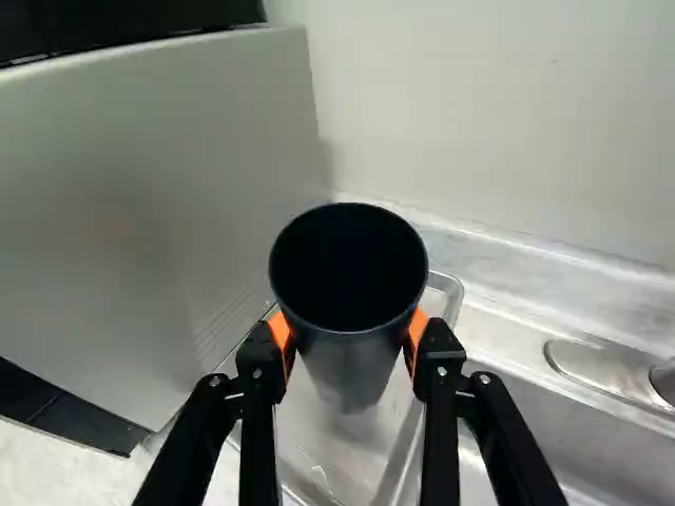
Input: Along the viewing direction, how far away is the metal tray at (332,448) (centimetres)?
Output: 26.1cm
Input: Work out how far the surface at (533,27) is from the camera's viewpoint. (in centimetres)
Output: 22.9cm
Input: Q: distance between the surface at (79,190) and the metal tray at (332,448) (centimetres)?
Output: 30.1cm
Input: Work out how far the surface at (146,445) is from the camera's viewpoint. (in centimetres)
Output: 27.1cm
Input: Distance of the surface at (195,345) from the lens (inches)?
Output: 10.4in
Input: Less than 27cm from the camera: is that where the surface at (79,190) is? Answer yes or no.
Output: Yes
